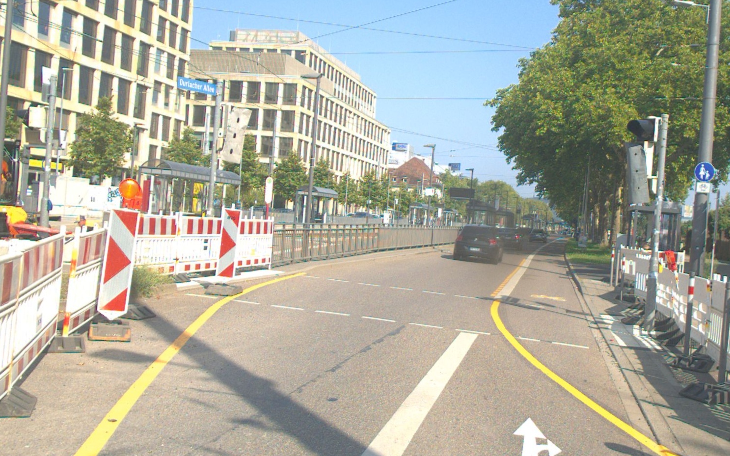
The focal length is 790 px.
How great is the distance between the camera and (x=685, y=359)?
9.17 m

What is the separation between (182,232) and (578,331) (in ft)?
21.6

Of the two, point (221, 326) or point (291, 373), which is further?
point (221, 326)

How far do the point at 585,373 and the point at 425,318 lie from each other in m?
3.24

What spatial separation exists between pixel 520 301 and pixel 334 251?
8.82 m

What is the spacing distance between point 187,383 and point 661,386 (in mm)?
4346

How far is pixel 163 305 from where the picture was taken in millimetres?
9810

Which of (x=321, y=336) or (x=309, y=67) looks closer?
(x=321, y=336)

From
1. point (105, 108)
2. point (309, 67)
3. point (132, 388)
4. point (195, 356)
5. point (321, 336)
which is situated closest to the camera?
point (132, 388)

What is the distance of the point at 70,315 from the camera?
7988 millimetres

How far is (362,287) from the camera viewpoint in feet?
45.5

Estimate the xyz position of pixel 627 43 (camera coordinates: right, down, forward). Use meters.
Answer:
(13.26, -8.90, 39.33)

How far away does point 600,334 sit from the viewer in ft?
35.5

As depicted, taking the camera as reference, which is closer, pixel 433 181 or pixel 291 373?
pixel 291 373

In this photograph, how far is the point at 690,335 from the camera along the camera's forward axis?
394 inches

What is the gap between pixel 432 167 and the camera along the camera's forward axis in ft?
123

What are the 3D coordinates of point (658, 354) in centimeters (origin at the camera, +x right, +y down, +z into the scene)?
(344, 142, 914)

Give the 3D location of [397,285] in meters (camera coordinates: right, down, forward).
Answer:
(0.61, 1.04, 14.99)

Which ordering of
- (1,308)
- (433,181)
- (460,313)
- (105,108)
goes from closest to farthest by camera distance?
(1,308) < (460,313) < (433,181) < (105,108)

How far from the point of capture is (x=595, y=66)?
4019cm

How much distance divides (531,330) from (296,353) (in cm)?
414

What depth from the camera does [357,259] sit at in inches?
837

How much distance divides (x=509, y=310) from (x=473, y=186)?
1673 inches
